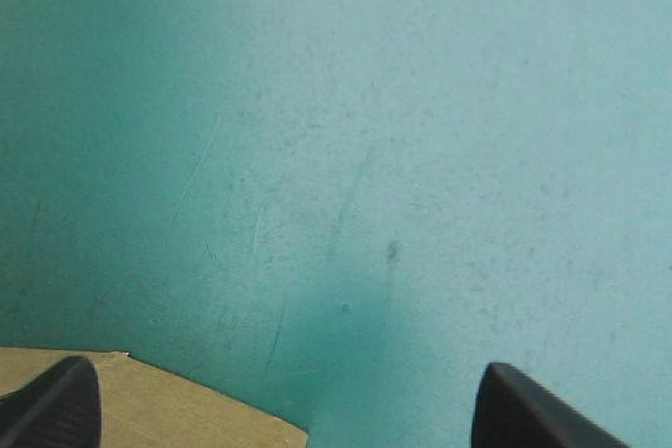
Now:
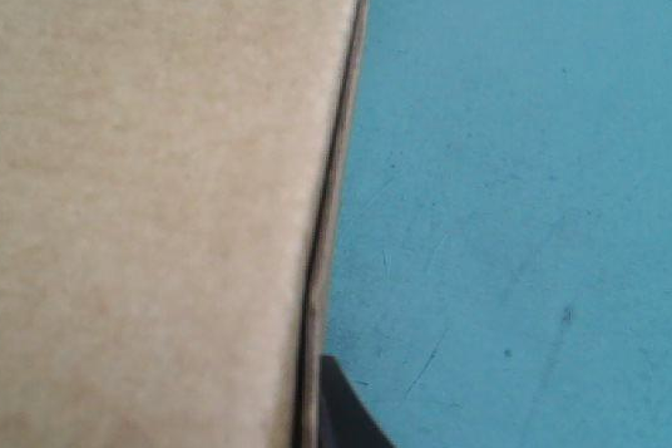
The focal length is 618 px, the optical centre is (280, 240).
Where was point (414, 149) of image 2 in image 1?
[209, 129]
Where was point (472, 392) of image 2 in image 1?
[321, 354]
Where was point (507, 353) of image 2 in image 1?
[345, 308]
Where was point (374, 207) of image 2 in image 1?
[186, 203]
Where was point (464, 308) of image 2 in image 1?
[296, 276]
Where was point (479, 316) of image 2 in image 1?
[312, 280]
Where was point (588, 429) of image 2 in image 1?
[434, 355]
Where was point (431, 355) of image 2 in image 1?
[277, 332]
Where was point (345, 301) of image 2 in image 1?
[185, 306]
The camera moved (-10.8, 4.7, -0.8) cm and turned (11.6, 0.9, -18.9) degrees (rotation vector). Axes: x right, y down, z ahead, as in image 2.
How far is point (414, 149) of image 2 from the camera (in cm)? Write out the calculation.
Same point in image 1: (209, 129)
Lens distortion: small
Corrected for the turn = (209, 129) rotated by (-11.6, -0.9, 18.9) degrees = (220, 235)
Parallax in x = 220 - 414 = -194 px
Pixels from centre = 220 - 280 = -60 px
Depth = (focal length × move right - pixels from centre × move ahead) / parallax = (618 × (-10.8) - (-60) × (-0.8)) / (-194) = (-6674.4 - 48) / (-194) = -6722.4 / (-194) = 34.7 cm
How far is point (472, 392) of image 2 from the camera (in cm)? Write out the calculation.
Same point in image 1: (321, 354)
Lens distortion: small
Corrected for the turn = (321, 354) rotated by (-11.6, -0.9, 18.9) degrees = (251, 494)
Parallax in x = 251 - 472 = -221 px
Pixels from centre = 251 - 280 = -29 px
Depth = (focal length × move right - pixels from centre × move ahead) / parallax = (618 × (-10.8) - (-29) × (-0.8)) / (-221) = (-6674.4 - 23.2) / (-221) = -6697.6 / (-221) = 30.3 cm
